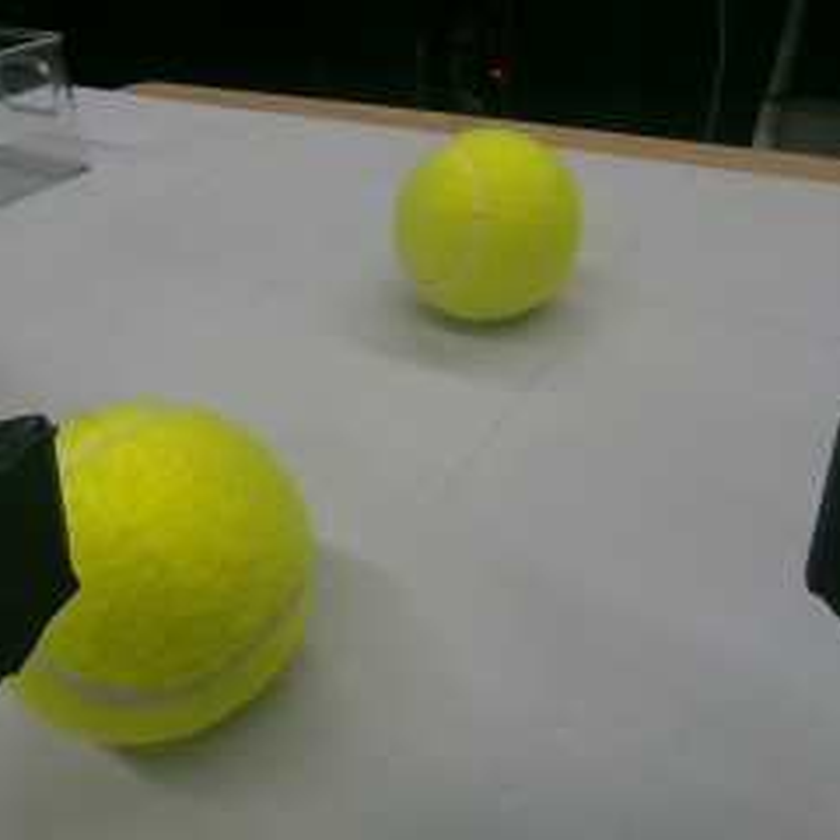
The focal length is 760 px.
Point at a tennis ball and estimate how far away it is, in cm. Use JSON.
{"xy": [169, 638], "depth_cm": 12.5}
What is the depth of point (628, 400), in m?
0.241
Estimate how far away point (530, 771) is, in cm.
14.8
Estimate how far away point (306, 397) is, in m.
0.252
